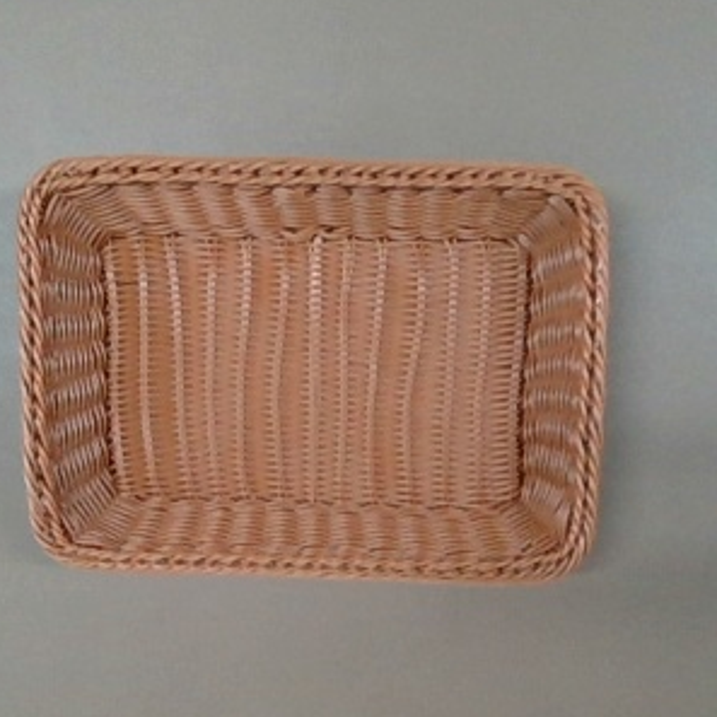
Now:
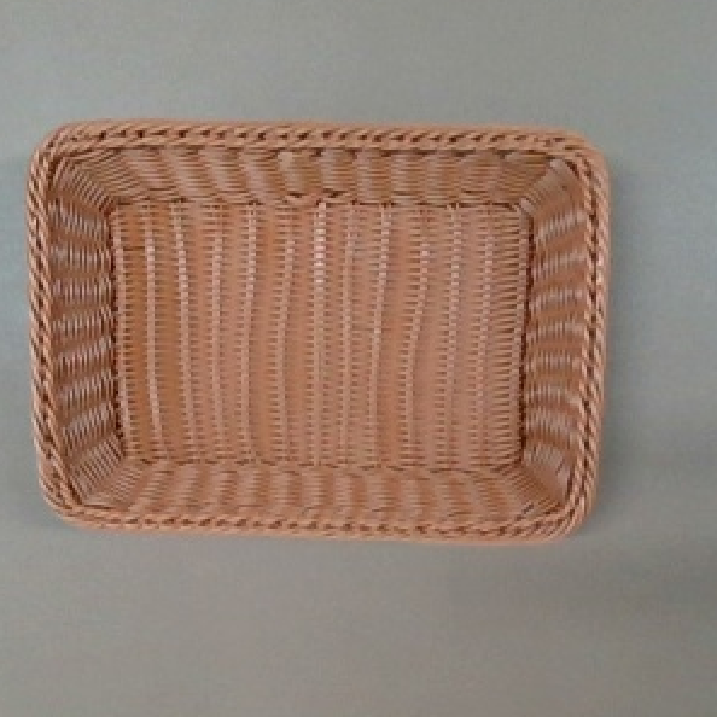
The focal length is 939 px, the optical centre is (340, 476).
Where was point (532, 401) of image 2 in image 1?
[530, 438]
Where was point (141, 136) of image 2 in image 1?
[134, 172]
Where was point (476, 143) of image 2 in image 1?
[474, 180]
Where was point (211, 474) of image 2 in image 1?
[205, 511]
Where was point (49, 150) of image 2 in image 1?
[41, 186]
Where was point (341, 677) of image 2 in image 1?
[337, 716]
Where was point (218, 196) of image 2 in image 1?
[212, 231]
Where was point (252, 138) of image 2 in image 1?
[246, 175]
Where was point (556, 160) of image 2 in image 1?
[554, 197]
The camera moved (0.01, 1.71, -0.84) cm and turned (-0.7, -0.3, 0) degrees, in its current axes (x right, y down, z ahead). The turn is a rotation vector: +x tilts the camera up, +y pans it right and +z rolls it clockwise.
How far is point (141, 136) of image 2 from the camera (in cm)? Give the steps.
Match in image 1: (134, 172)
Lens distortion: small
Without the rotation = (134, 172) rotated by (0.7, 0.3, 0) degrees = (138, 160)
Parallax in y = 160 - 136 = 24 px
Pixels from centre = 160 - 476 = -316 px
Depth = (focal length × move down - pixels from centre × move ahead) / parallax = (939 × 1.71 - (-316) × (-0.84)) / 24 = (1605.69 - 265.44) / 24 = 1340.25 / 24 = 55.8 cm
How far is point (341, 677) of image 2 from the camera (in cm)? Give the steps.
Match in image 1: (337, 716)
Lens distortion: small
Without the rotation = (337, 716) rotated by (0.7, 0.3, 0) degrees = (342, 704)
Parallax in y = 704 - 677 = 27 px
Pixels from centre = 704 - 476 = 228 px
Depth = (focal length × move down - pixels from centre × move ahead) / parallax = (939 × 1.71 - 228 × (-0.84)) / 27 = (1605.69 - (-191.52)) / 27 = 1797.21 / 27 = 66.6 cm
